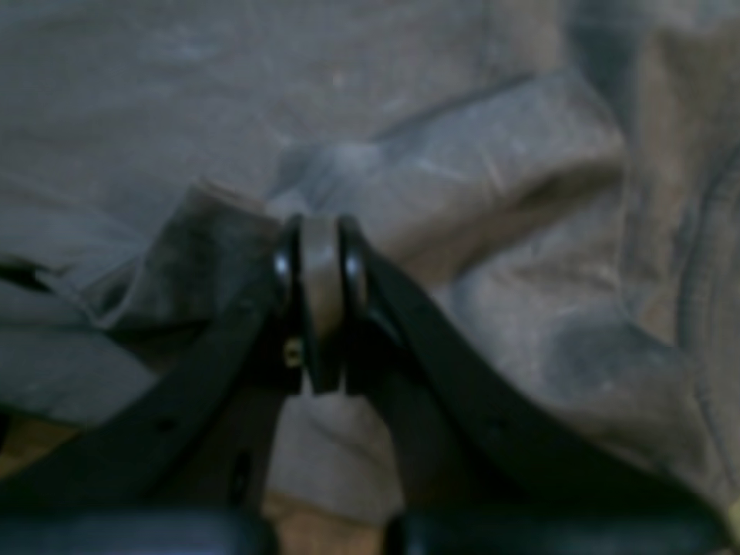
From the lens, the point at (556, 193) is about 15.9 cm away.
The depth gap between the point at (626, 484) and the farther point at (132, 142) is 9.8 cm.
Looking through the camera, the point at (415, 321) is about 8.0 cm away.
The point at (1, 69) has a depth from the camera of 14.3 cm.
